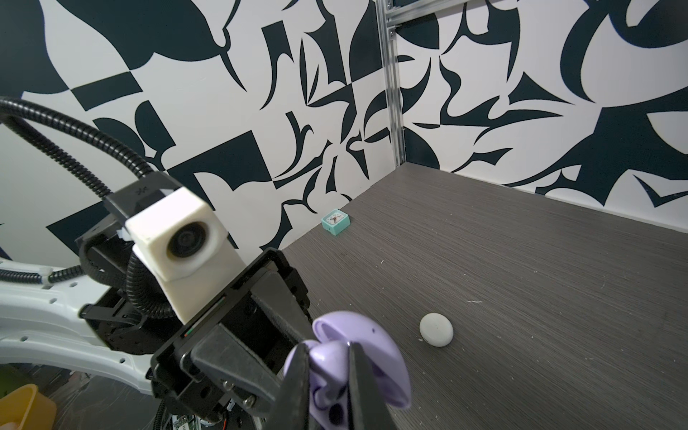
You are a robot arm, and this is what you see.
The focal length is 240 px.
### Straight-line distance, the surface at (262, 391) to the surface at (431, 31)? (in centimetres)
78.8cm

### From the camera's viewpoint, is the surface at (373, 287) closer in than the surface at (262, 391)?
no

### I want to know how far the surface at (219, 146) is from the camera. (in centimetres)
Estimated at 56.7cm.

